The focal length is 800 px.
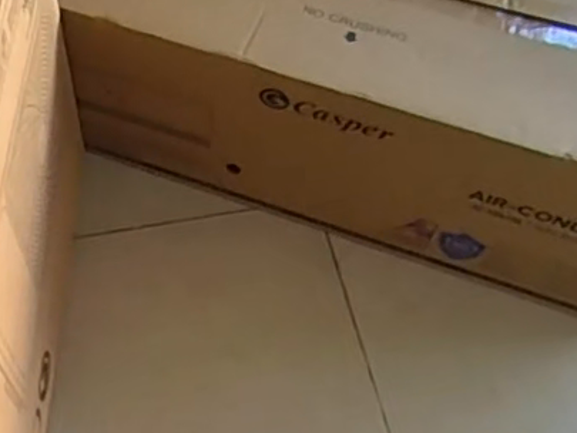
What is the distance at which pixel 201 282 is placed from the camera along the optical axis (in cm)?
96.1

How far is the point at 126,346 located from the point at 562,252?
49.2 centimetres

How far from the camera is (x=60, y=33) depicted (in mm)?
778

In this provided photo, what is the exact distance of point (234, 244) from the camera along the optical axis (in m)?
0.98

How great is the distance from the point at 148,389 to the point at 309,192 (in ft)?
0.94

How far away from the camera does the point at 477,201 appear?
2.802 feet

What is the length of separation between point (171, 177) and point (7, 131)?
0.42 m

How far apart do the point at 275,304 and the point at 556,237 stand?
32.0 cm

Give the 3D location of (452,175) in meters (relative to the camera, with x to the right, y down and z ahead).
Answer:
(0.165, -0.043, 0.825)

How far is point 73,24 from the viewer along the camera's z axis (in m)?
0.81

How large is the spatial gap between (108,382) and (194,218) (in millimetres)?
221

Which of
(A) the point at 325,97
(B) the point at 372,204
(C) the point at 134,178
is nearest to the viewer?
(A) the point at 325,97

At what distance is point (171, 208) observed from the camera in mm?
997

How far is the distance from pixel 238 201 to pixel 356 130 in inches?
9.88

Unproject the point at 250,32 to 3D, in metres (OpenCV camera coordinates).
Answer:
(-0.039, -0.186, 0.791)

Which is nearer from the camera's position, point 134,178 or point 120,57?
point 120,57

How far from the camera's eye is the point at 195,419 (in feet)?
2.98

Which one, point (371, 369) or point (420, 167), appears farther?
point (371, 369)

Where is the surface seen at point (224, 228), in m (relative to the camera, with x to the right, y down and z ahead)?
(-0.080, 0.014, 0.989)

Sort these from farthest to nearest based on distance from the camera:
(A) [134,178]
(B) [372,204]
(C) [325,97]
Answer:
(A) [134,178] > (B) [372,204] > (C) [325,97]

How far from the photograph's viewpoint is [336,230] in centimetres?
99.0

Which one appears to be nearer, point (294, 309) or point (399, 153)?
point (399, 153)

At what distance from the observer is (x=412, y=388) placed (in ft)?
3.00
